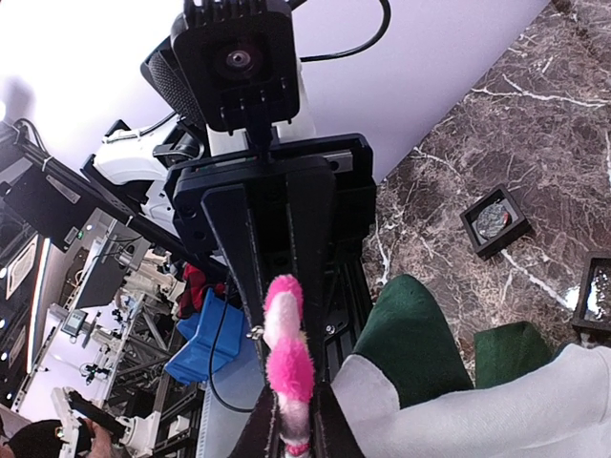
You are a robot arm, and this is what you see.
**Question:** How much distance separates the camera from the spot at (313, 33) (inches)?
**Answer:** 19.5 in

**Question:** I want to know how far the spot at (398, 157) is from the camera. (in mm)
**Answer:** 603 mm

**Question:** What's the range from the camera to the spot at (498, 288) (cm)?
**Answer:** 29.5 cm

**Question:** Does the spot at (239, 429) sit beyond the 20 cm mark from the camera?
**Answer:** yes

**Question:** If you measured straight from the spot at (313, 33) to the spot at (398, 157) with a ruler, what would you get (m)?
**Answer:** 0.282 m

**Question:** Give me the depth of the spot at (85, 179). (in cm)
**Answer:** 64.4 cm

